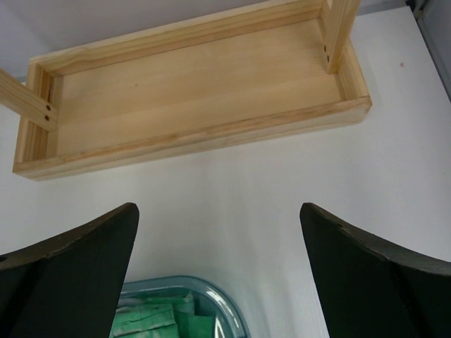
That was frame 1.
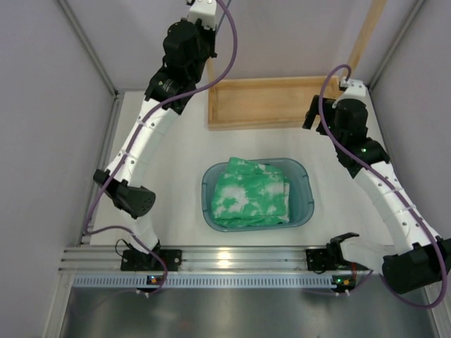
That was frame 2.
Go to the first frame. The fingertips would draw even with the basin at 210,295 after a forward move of 0.011 metres.
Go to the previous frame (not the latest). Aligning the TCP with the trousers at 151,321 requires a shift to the left.
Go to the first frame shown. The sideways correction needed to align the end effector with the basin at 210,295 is 0.012 metres to the left.
